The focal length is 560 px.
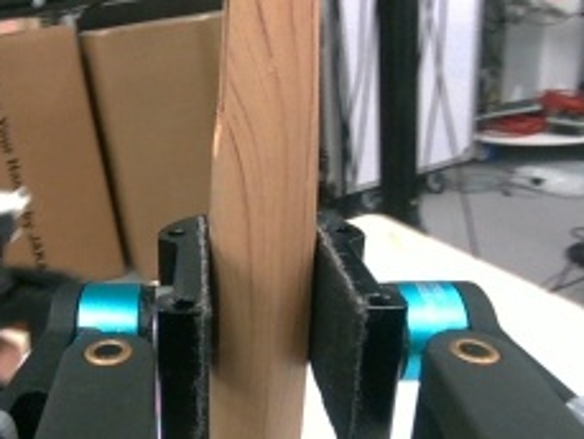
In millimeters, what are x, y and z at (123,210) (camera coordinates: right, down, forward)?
(-612, -33, 1947)

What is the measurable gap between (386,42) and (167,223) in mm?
992

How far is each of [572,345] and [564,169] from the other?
2568mm

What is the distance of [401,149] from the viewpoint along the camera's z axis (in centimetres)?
156.5

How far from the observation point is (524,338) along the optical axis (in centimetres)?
53.7

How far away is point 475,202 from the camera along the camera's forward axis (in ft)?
8.444

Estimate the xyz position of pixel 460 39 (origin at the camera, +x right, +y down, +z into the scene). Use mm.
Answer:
(676, -741, 2461)

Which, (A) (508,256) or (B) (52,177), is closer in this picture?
(B) (52,177)

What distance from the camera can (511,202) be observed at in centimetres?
254.6

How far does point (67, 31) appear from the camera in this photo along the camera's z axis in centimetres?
176.2

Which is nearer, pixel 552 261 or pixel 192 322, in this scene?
pixel 192 322

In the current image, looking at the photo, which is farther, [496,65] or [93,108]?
[496,65]

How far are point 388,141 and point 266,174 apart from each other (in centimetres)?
150.8

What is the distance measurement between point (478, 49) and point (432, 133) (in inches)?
16.61

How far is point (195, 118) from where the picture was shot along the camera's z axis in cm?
196.2

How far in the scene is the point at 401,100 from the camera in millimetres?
1514

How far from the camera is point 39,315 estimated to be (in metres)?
0.309

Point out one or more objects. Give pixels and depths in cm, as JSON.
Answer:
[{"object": "handle", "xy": [269, 128], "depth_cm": 8.9}]
